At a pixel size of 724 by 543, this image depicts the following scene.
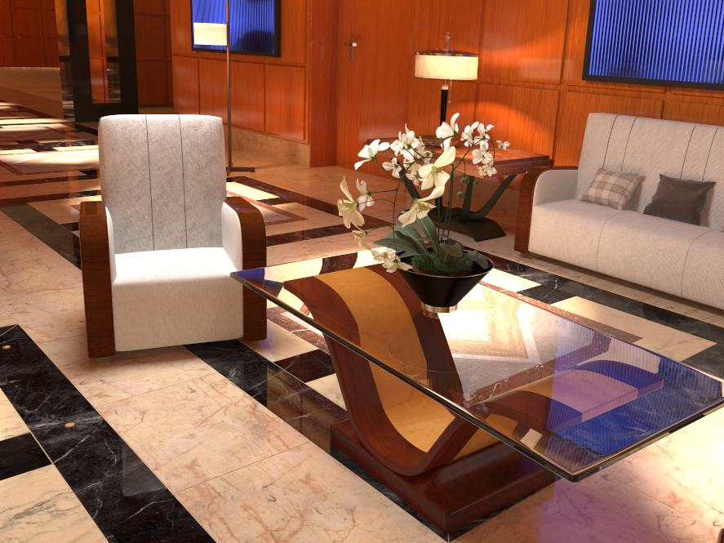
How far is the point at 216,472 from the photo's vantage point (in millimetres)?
2314

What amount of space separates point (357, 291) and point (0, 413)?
134cm

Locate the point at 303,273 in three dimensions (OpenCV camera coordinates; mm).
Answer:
(-216, 8, 2669)

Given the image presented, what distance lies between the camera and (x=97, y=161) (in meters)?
7.66

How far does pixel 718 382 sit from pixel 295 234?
352cm

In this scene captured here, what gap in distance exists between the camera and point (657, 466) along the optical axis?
241cm

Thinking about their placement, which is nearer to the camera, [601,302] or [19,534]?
[19,534]

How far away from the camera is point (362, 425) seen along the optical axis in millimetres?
2356

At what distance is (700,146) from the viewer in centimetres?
410

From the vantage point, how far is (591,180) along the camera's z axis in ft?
15.3

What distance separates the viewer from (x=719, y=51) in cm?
414

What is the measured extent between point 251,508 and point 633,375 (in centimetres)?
115

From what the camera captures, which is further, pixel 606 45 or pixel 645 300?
pixel 606 45

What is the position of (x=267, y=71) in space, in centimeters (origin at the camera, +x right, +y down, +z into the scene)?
(-106, -223, 800)

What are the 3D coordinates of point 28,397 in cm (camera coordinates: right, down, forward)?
(-124, 47, 274)

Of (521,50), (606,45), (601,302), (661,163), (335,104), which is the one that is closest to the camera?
(601,302)

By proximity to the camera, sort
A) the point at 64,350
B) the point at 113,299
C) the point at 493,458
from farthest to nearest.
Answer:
the point at 64,350, the point at 113,299, the point at 493,458

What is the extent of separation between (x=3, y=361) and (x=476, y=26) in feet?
13.7

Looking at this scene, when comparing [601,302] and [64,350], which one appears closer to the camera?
[64,350]

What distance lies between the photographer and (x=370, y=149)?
6.94ft

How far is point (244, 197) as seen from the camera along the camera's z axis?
621 cm

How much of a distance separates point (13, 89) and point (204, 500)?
1648cm

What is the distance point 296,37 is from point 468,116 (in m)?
2.56
